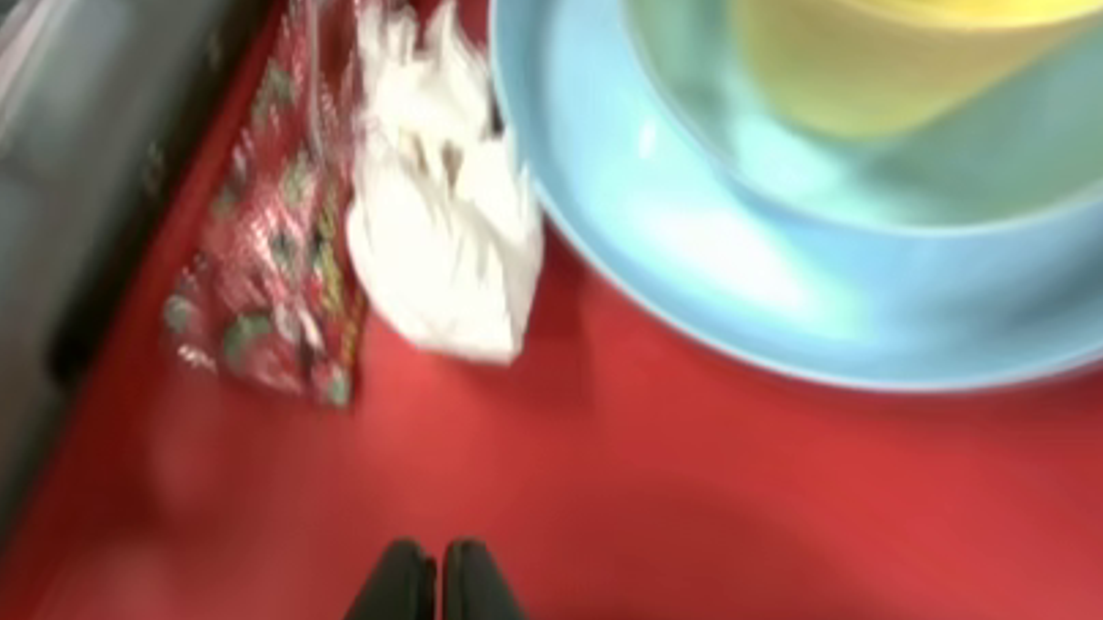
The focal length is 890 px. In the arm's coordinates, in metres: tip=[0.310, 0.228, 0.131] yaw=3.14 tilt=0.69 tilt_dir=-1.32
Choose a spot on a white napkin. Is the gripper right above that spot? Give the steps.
White napkin: pixel (446, 230)
Where the gripper would land: (542, 515)
Offset right in the picture ≈ -0.017 m
Offset up in the picture ≈ 0.064 m
Picture right, in the arm's axes = (cos(yaw), sin(yaw)) = (cos(3.14), sin(3.14)) = (-1.000, 0.002)
Picture up, in the arm's axes = (-sin(yaw), cos(yaw)) = (-0.002, -1.000)
Move = offset right * picture right + offset up * picture up = -0.017 * (-1.000, 0.002) + 0.064 * (-0.002, -1.000) = (0.017, -0.064) m
Goal = tip + move = (0.310, 0.228) + (0.017, -0.064) = (0.327, 0.164) m
Distance to move = sqrt(0.017^2 + (-0.064)^2) = 0.066 m
Lined up (within 0.02 m)? 0.066 >= 0.02, so no
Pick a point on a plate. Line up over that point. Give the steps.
Plate: pixel (760, 282)
Where the gripper would land: (542, 515)
Offset right in the picture ≈ 0.055 m
Offset up in the picture ≈ 0.055 m
Picture right, in the arm's axes = (cos(yaw), sin(yaw)) = (cos(3.14), sin(3.14)) = (-1.000, 0.002)
Picture up, in the arm's axes = (-sin(yaw), cos(yaw)) = (-0.002, -1.000)
Move = offset right * picture right + offset up * picture up = 0.055 * (-1.000, 0.002) + 0.055 * (-0.002, -1.000) = (-0.055, -0.055) m
Goal = tip + move = (0.310, 0.228) + (-0.055, -0.055) = (0.255, 0.173) m
Distance to move = sqrt((-0.055)^2 + (-0.055)^2) = 0.078 m
Lined up to begin with (within 0.02 m)? 0.078 >= 0.02, so no
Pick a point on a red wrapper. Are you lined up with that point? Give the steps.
Red wrapper: pixel (263, 312)
Where the gripper would land: (542, 515)
Offset right in the picture ≈ -0.072 m
Offset up in the picture ≈ 0.051 m
Picture right, in the arm's axes = (cos(yaw), sin(yaw)) = (cos(3.14), sin(3.14)) = (-1.000, 0.002)
Picture up, in the arm's axes = (-sin(yaw), cos(yaw)) = (-0.002, -1.000)
Move = offset right * picture right + offset up * picture up = -0.072 * (-1.000, 0.002) + 0.051 * (-0.002, -1.000) = (0.072, -0.051) m
Goal = tip + move = (0.310, 0.228) + (0.072, -0.051) = (0.382, 0.177) m
Distance to move = sqrt(0.072^2 + (-0.051)^2) = 0.088 m
Lined up (within 0.02 m)? 0.088 >= 0.02, so no
